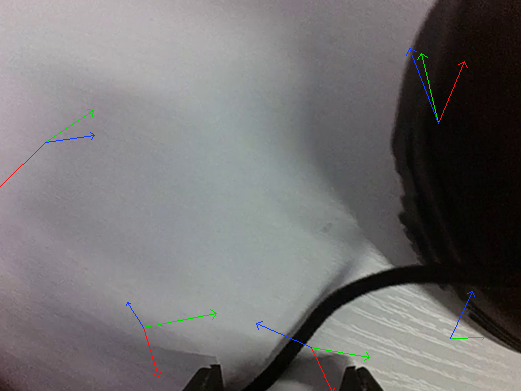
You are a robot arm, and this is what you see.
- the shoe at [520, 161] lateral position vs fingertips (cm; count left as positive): -3.1
